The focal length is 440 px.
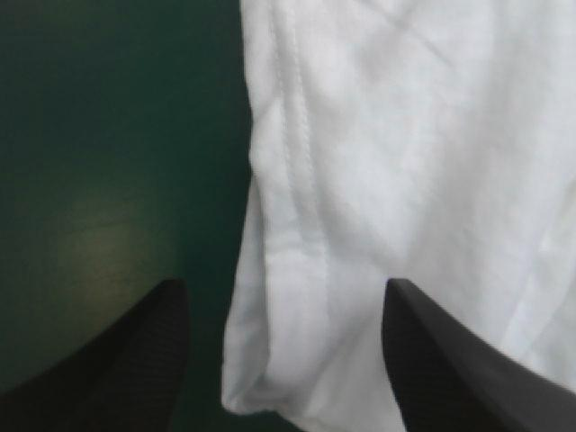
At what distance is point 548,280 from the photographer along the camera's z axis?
0.123 metres

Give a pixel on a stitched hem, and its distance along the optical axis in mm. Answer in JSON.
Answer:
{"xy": [302, 153], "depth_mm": 121}

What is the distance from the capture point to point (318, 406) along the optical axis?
133 mm

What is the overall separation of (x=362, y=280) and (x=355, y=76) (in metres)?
0.057

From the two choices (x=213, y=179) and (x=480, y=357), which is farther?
(x=213, y=179)

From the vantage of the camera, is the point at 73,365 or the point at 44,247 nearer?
the point at 73,365

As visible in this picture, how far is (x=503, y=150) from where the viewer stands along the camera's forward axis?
0.360 feet

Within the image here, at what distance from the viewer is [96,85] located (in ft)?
0.471

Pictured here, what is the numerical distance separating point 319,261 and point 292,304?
0.59 inches

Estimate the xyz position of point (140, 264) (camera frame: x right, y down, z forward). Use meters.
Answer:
(-0.047, 0.023, 0.147)

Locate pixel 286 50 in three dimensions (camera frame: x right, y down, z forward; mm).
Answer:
(1, -38, 118)

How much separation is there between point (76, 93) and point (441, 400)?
133 millimetres

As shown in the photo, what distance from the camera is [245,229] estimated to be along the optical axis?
14.4 cm

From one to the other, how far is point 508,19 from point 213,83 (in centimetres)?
8.4

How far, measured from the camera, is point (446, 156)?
0.117m

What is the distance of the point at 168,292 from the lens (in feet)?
0.347

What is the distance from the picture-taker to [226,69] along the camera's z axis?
143 millimetres
